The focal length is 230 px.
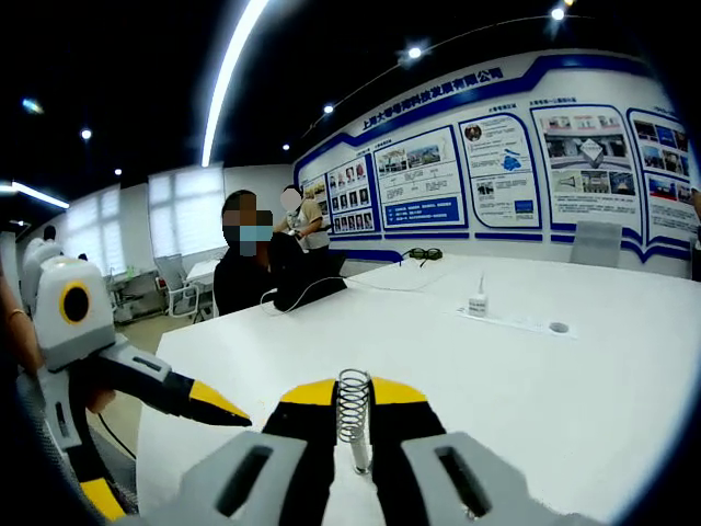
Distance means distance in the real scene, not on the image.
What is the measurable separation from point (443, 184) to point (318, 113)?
2.515 m

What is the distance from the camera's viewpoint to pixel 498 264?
747 mm

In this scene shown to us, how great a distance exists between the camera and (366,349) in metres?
0.356

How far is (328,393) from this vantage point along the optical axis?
8.6 cm

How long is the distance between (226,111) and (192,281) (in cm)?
262.9

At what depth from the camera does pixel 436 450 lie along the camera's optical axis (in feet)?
0.155

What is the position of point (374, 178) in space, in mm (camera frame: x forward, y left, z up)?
(2831, -257, 1216)

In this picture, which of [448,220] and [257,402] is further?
[448,220]

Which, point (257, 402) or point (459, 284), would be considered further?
point (459, 284)

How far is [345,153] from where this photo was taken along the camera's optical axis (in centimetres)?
312.6

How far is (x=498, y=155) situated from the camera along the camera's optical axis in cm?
155.6

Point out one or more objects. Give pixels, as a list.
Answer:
- small spring [354, 403]

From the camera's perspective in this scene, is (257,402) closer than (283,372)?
Yes

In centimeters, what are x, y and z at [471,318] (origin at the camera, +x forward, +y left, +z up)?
(39.6, -22.5, -9.1)

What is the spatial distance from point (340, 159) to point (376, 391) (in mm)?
3630

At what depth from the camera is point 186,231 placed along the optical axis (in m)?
3.428

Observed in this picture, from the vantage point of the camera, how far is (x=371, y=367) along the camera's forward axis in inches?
11.89

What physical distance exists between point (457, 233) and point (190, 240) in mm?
4326
